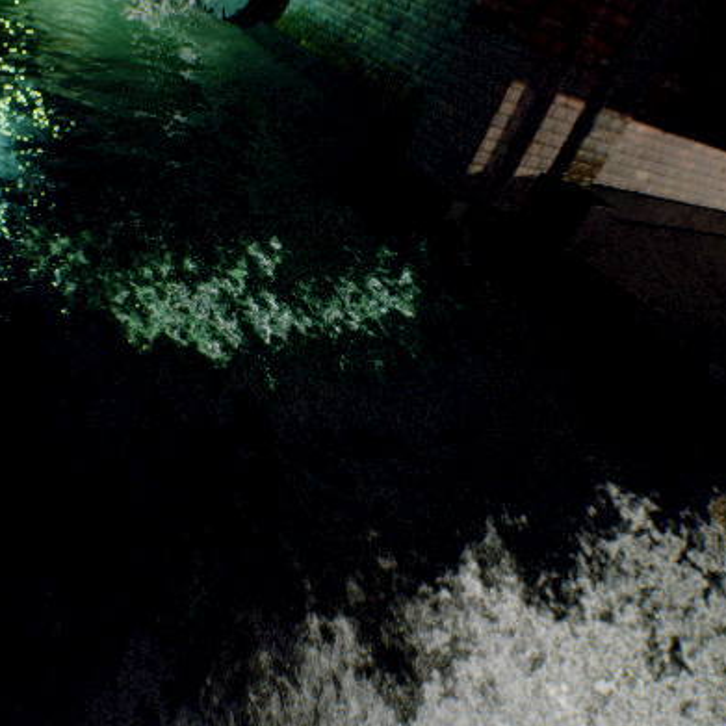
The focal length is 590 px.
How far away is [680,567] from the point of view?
4.67 m

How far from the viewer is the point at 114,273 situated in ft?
8.84

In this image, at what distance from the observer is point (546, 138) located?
419 centimetres

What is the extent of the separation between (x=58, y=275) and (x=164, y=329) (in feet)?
1.73

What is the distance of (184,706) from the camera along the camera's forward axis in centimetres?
149

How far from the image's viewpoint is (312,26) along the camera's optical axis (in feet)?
21.8

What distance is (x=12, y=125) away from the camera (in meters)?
3.44

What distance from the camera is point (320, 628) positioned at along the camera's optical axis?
2288mm

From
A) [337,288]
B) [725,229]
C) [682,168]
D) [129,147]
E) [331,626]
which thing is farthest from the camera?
[725,229]

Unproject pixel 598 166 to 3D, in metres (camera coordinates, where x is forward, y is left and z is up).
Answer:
(4.59, -1.80, 1.55)

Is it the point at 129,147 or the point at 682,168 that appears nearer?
the point at 129,147

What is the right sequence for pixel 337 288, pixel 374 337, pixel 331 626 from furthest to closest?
1. pixel 337 288
2. pixel 374 337
3. pixel 331 626

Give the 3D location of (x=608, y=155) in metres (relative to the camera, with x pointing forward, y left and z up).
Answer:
(4.56, -1.86, 1.63)

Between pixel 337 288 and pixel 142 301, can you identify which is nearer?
pixel 142 301

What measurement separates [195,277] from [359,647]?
1.94 m

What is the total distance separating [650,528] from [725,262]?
4629mm

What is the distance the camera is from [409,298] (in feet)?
12.3

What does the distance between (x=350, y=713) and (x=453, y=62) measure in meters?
4.19

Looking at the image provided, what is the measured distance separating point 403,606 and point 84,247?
84.4 inches

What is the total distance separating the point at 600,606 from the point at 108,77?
6.01 metres

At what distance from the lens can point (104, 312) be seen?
2.44 metres

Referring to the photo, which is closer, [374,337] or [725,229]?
[374,337]

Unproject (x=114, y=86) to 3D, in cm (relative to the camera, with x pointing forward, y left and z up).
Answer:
(522, 241, 268)
